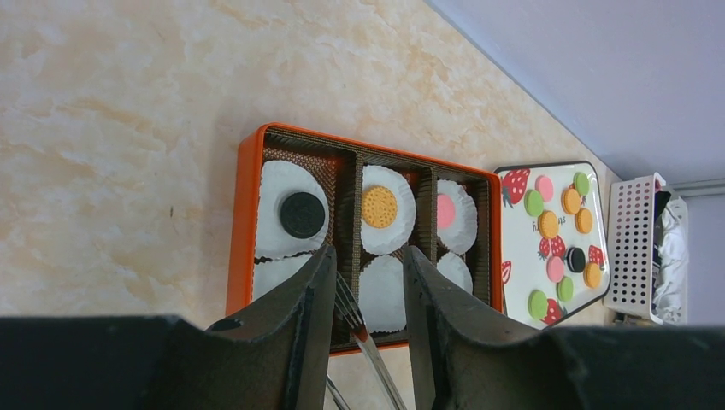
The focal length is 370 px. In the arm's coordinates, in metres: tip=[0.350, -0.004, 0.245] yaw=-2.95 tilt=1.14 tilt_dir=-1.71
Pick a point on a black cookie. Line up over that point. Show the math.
Black cookie: at (303, 214)
Going straight down, the gripper lands at: (224, 260)
Error right in the image ≈ 0.069 m
Error up in the image ≈ 0.047 m
Image right, in the arm's axes = (cos(yaw), sin(yaw)) = (cos(-2.95), sin(-2.95)) = (-0.982, -0.190)
Image up, in the arm's axes = (-sin(yaw), cos(yaw)) = (0.190, -0.982)
Move = error right × image right + error up × image up = 0.069 × (-0.982, -0.190) + 0.047 × (0.190, -0.982) = (-0.059, -0.059) m
Target = tip + move = (0.350, -0.004) + (-0.059, -0.059) = (0.291, -0.063) m
Distance to move = √((-0.059)² + (-0.059)²) = 0.083 m
Lined up before the move (within 0.02 m)? 0.083 ≥ 0.02, so no
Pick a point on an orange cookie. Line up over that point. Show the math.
Orange cookie: at (379, 206)
Going straight down, the gripper lands at: (224, 260)
Error right in the image ≈ 0.160 m
Error up in the image ≈ 0.063 m
Image right, in the arm's axes = (cos(yaw), sin(yaw)) = (cos(-2.95), sin(-2.95)) = (-0.982, -0.190)
Image up, in the arm's axes = (-sin(yaw), cos(yaw)) = (0.190, -0.982)
Move = error right × image right + error up × image up = 0.160 × (-0.982, -0.190) + 0.063 × (0.190, -0.982) = (-0.145, -0.092) m
Target = tip + move = (0.350, -0.004) + (-0.145, -0.092) = (0.205, -0.096) m
Distance to move = √((-0.145)² + (-0.092)²) = 0.172 m
Lined up before the move (within 0.02 m)? 0.172 ≥ 0.02, so no
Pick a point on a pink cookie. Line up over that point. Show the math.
Pink cookie: at (445, 210)
Going straight down, the gripper lands at: (224, 260)
Error right in the image ≈ 0.270 m
Error up in the image ≈ 0.068 m
Image right, in the arm's axes = (cos(yaw), sin(yaw)) = (cos(-2.95), sin(-2.95)) = (-0.982, -0.190)
Image up, in the arm's axes = (-sin(yaw), cos(yaw)) = (0.190, -0.982)
Move = error right × image right + error up × image up = 0.270 × (-0.982, -0.190) + 0.068 × (0.190, -0.982) = (-0.252, -0.118) m
Target = tip + move = (0.350, -0.004) + (-0.252, -0.118) = (0.098, -0.122) m
Distance to move = √((-0.252)² + (-0.118)²) = 0.278 m
Lined up before the move (within 0.02 m)? 0.278 ≥ 0.02, so no
